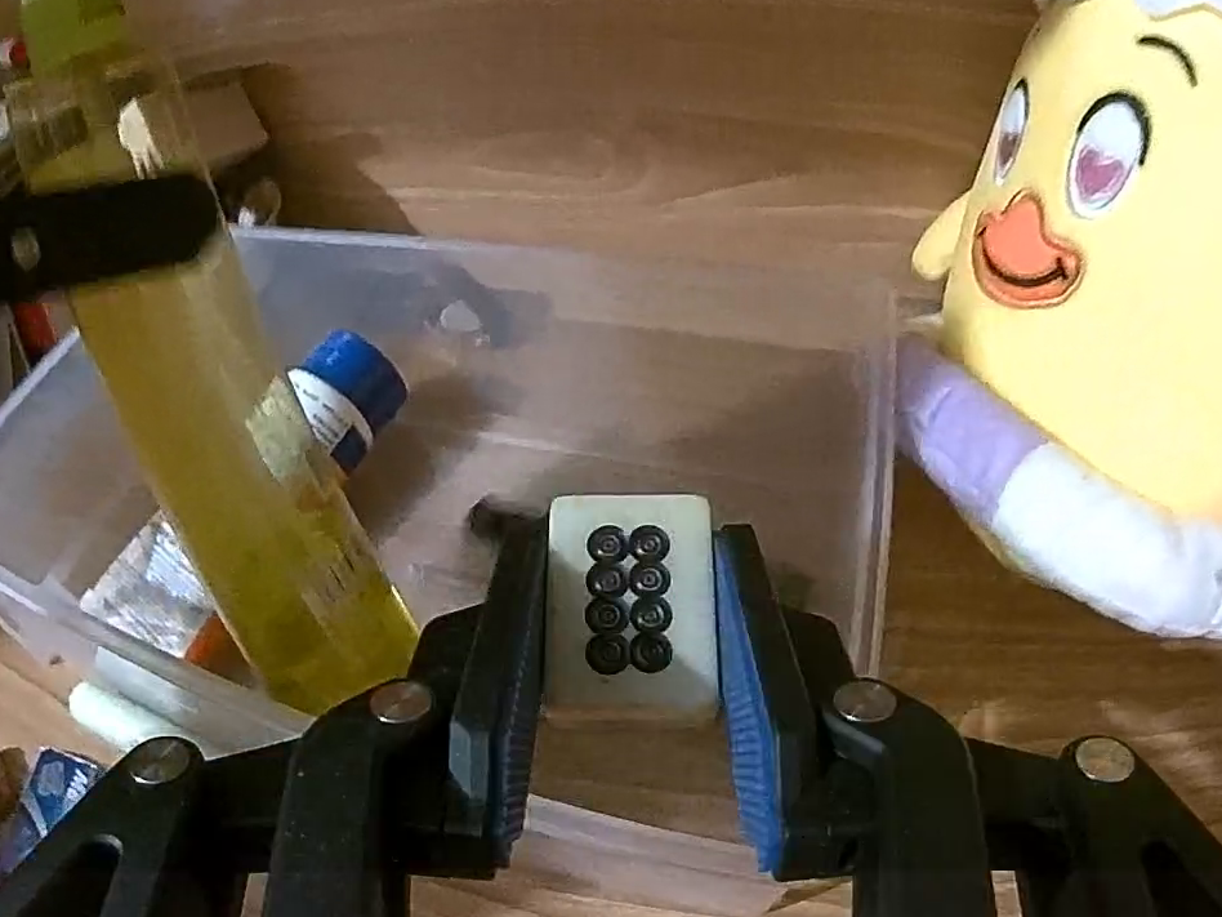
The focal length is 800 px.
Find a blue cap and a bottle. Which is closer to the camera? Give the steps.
Blue cap: pixel (351, 363), depth ≈ 25.8 cm
Bottle: pixel (236, 467), depth ≈ 14.4 cm
Comparison: 14.4 < 25.8
Closer: bottle
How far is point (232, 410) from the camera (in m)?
0.142
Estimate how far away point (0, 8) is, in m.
0.319
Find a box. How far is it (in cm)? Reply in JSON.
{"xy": [552, 368], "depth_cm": 27.6}
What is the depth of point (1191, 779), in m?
0.156
